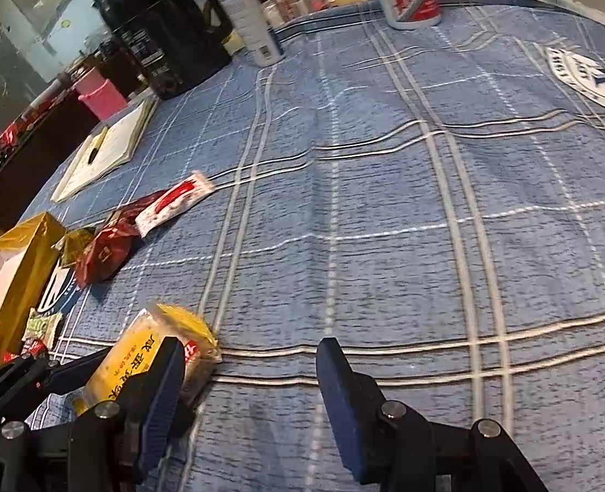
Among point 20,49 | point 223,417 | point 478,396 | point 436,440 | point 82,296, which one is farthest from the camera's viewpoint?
point 20,49

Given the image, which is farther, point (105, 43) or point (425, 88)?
point (105, 43)

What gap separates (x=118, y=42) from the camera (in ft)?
1.32

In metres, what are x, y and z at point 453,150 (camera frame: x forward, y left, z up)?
(0.202, -0.102, 0.063)

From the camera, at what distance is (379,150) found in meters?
0.23

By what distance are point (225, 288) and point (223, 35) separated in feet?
1.41

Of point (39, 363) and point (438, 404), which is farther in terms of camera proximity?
point (39, 363)

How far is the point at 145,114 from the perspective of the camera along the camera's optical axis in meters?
0.44

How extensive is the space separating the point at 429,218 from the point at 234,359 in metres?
0.13

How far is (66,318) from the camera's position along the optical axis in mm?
241

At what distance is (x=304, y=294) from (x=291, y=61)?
1.048 ft

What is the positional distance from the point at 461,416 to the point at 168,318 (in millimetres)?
157

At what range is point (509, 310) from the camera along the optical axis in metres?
0.13

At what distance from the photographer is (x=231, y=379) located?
0.527ft

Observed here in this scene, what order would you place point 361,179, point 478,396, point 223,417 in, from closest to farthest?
point 478,396 < point 223,417 < point 361,179

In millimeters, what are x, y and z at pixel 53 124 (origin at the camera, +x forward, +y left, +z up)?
(1073, 1038, 543)

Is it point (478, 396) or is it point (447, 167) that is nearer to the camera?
point (478, 396)

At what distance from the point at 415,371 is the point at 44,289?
0.37m

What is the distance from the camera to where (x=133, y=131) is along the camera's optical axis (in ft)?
1.33

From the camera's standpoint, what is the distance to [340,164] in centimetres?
23.0

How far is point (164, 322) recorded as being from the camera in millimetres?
169

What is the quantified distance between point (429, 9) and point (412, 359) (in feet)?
1.31

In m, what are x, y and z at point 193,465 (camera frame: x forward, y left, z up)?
(0.136, 0.051, -0.111)
